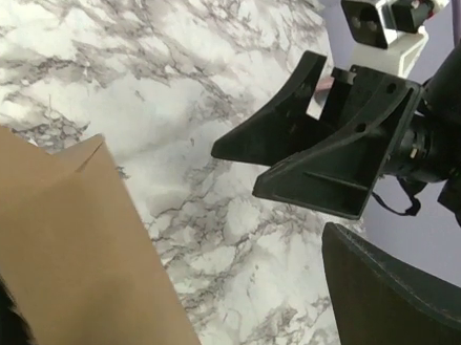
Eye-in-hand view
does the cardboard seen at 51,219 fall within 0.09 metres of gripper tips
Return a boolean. true
